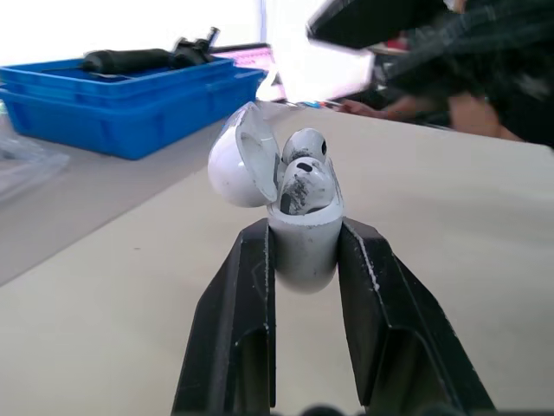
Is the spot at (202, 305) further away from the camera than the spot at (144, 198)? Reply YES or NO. NO
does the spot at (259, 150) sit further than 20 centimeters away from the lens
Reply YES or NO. NO
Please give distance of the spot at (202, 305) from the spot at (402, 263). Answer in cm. 4.2 centimeters
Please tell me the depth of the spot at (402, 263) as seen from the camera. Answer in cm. 7.1 centimeters
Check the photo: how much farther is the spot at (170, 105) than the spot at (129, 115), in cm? 5.8 centimeters
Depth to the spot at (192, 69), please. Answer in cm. 45.2 centimeters
